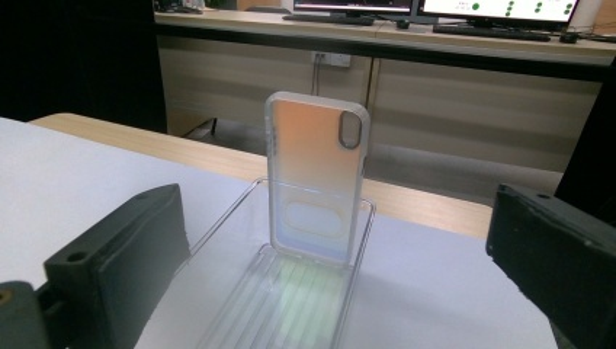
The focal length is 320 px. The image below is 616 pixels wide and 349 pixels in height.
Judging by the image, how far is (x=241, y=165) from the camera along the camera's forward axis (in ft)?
1.532

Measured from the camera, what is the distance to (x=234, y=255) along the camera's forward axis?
0.284 metres

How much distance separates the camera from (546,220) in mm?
72

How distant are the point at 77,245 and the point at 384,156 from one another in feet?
6.273

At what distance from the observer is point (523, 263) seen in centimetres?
7.9

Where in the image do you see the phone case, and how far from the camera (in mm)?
(317, 186), 245 mm

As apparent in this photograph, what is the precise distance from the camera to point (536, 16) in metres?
1.287

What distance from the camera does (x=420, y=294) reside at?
254mm

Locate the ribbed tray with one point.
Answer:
(218, 218)

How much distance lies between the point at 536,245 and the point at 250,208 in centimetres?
29.0

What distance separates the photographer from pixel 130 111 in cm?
123.5

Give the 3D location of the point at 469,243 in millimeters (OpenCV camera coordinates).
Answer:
(158, 68, 305)

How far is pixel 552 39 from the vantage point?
120.0 centimetres

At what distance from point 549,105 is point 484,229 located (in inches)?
45.79

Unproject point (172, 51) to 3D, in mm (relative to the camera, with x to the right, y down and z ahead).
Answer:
(-677, -612, 1572)

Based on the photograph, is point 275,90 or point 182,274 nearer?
point 182,274

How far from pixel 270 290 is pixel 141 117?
4.187 ft

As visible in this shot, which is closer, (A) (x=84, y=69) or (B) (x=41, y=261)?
(B) (x=41, y=261)

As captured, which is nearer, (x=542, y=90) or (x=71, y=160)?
(x=71, y=160)
